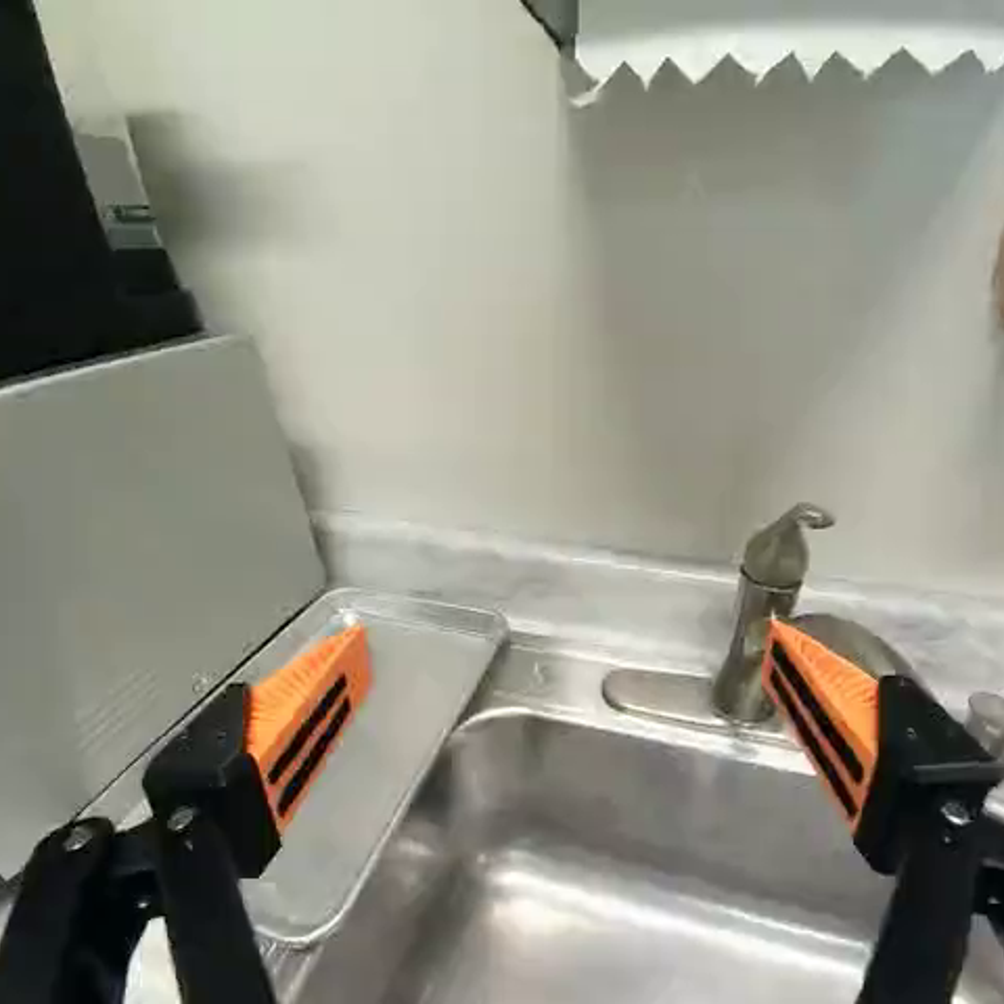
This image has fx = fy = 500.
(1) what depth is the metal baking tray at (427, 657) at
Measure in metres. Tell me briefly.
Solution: 0.532 m or so.
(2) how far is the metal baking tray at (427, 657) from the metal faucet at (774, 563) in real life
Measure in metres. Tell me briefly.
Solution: Looks like 0.361 m.
